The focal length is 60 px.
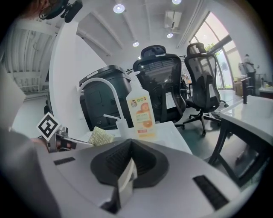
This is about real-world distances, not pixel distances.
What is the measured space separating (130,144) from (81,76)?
2.220 m

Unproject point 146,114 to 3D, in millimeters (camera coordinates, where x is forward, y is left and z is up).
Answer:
(254, -52, -25)

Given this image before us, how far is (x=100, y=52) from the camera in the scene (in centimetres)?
368.3

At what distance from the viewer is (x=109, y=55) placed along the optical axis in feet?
13.705

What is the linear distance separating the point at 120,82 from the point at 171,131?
557mm

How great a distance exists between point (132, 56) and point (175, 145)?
19.351 ft

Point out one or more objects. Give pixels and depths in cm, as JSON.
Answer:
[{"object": "scrubber", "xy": [100, 136], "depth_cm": 20.4}]

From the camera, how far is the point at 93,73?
48.5 centimetres

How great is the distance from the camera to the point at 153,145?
0.081 metres

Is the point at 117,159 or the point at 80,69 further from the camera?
the point at 80,69

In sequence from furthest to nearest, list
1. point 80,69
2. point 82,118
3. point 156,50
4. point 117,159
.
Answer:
point 80,69
point 82,118
point 156,50
point 117,159

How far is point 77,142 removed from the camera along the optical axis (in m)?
0.143

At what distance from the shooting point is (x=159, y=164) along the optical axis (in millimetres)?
44

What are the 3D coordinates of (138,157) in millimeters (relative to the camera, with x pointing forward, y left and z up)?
(83, -9, -75)

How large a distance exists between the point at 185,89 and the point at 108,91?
1.043 metres

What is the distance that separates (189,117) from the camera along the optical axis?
3.568ft

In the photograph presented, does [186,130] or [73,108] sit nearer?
[73,108]

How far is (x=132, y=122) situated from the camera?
603 mm
